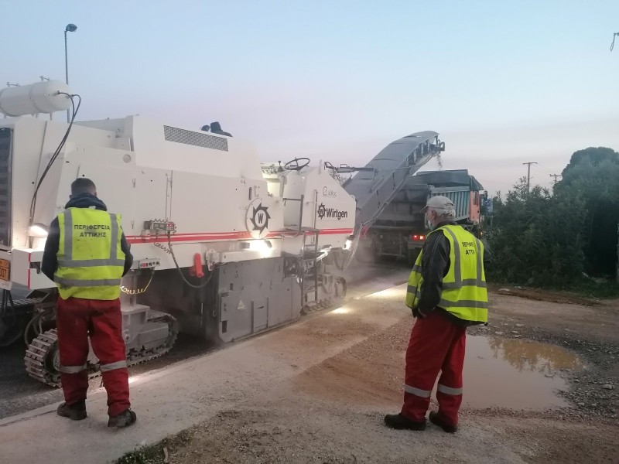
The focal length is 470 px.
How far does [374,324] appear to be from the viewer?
702cm

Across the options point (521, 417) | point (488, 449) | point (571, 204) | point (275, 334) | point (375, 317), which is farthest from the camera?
point (571, 204)

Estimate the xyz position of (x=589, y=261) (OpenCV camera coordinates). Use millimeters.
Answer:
(7134, 758, 11938)

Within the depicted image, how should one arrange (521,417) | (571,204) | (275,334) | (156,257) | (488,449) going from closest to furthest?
(488,449), (521,417), (156,257), (275,334), (571,204)

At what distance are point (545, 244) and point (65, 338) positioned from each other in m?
11.2

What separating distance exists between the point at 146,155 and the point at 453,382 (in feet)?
12.3

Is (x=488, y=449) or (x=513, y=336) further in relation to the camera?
(x=513, y=336)

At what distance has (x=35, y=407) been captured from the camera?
420 centimetres

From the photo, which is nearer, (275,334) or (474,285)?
(474,285)

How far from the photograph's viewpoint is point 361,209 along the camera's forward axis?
11.4m

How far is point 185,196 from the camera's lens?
5.23 m

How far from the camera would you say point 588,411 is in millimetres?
4441

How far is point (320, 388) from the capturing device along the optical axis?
442 cm

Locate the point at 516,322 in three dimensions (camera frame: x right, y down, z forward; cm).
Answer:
(333, 146, 755)

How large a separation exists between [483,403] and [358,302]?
4.05 m

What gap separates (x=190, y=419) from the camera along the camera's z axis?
3498 millimetres

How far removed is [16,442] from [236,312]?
10.6 ft

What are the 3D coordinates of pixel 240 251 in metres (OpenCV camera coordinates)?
(-0.89, 0.25, 6.04)

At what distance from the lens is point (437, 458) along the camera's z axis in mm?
3049

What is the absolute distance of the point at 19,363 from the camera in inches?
211

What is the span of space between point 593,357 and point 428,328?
385 centimetres

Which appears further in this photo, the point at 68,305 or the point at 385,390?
the point at 385,390

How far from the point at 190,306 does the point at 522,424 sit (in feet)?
13.2
